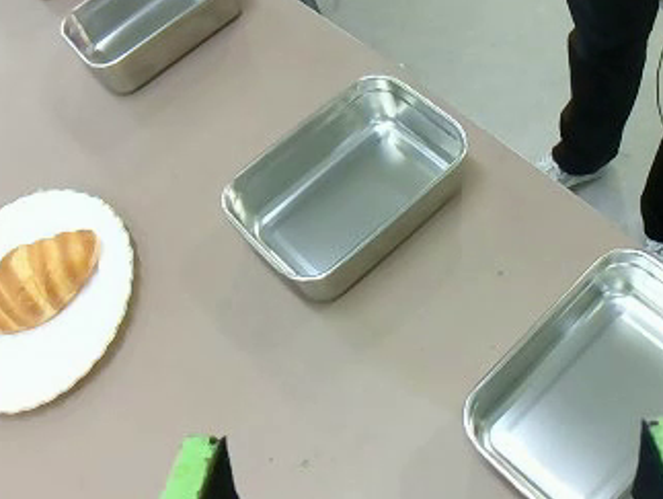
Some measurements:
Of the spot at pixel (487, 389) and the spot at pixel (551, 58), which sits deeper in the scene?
spot at pixel (551, 58)
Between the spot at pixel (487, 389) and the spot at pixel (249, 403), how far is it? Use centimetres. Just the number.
18.6
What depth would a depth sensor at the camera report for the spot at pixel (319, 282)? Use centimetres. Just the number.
54.7
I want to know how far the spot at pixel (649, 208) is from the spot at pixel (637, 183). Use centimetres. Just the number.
21.1
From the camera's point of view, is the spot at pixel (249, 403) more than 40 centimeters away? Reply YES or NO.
YES
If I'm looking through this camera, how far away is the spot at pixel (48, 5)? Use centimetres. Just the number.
87.3
